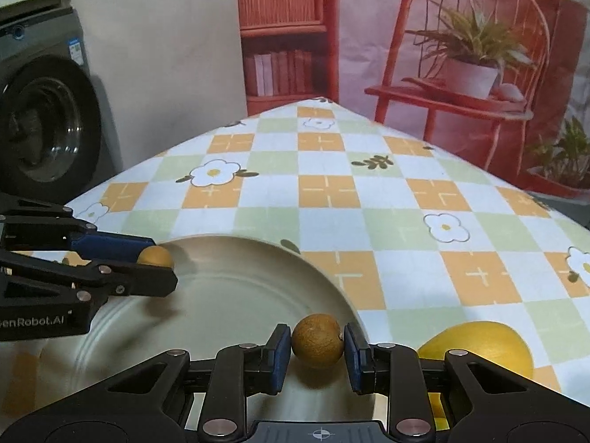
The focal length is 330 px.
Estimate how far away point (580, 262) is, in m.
0.245
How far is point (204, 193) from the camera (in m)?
0.305
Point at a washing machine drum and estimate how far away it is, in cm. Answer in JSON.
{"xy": [44, 143], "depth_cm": 78.1}
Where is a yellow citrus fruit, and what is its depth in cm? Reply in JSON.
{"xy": [495, 342], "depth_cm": 13.2}
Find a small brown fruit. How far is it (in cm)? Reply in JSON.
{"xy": [316, 340], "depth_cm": 13.5}
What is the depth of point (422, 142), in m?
0.410
